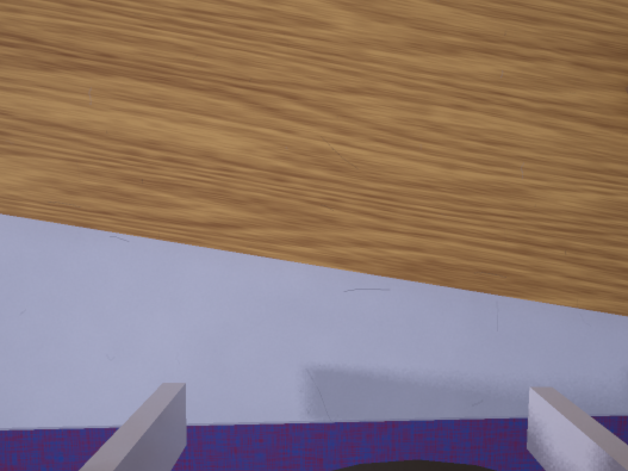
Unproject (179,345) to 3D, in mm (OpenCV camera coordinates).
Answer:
(-49, 40, 142)

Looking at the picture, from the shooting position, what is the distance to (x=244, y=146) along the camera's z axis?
135 mm

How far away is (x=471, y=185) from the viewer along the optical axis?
13.5cm

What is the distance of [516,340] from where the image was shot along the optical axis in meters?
0.14

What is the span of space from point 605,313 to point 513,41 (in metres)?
0.10

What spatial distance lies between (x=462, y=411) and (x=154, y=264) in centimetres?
12.5

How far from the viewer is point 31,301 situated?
14.2 cm

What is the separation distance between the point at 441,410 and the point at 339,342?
46mm

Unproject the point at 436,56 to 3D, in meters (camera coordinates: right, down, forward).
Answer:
(0.042, -0.061, 0.132)

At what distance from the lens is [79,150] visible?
0.445ft

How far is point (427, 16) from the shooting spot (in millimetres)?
132

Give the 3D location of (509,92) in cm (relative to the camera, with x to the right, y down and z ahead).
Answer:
(6.8, -4.9, 13.3)

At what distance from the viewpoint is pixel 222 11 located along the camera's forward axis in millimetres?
132

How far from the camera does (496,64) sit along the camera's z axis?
0.13m

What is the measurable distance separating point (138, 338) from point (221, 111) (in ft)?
0.28

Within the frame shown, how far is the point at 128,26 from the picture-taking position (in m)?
0.13
